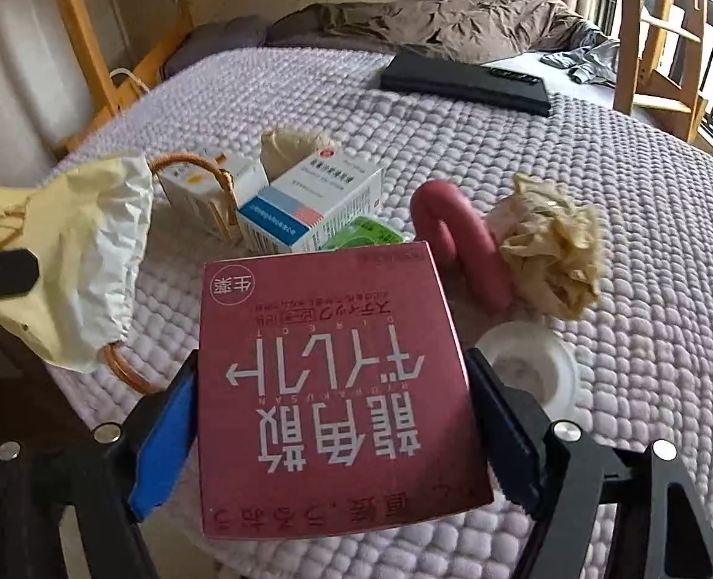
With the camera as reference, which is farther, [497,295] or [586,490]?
[497,295]

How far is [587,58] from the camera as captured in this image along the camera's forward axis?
1185 millimetres

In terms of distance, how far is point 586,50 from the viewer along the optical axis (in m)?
1.221

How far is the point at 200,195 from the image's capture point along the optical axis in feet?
0.603

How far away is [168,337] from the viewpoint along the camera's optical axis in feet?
0.571

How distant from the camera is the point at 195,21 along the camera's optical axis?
1.677m

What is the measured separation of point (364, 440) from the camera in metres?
0.090

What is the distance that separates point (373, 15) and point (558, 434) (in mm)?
1860

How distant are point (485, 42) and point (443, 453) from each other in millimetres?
1730

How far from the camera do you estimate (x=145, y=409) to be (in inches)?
3.11

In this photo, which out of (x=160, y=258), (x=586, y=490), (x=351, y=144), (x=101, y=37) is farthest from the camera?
(x=101, y=37)

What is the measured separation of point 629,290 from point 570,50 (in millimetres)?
1832

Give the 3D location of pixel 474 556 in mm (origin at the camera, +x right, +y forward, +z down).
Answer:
(45, 112, 101)

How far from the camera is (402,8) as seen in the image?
1.495 metres

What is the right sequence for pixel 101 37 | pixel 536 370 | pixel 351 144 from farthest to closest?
pixel 101 37, pixel 351 144, pixel 536 370

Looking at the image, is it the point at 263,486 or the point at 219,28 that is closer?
the point at 263,486

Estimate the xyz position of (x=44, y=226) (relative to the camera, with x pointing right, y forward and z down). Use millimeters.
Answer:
(-130, 117, -24)

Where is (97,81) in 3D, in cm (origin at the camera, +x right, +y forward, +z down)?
(-74.8, 78.2, -59.1)

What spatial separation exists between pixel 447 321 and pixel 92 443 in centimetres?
9.8

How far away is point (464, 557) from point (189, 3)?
238.7 cm

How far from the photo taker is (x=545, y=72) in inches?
48.30

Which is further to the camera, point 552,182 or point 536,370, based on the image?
point 552,182

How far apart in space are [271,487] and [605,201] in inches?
10.10
